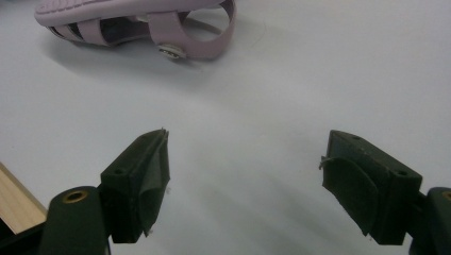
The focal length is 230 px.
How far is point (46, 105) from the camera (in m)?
0.167
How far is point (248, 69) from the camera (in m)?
0.185
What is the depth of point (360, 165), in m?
0.077
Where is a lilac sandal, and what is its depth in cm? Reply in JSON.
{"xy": [100, 22], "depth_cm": 16.5}
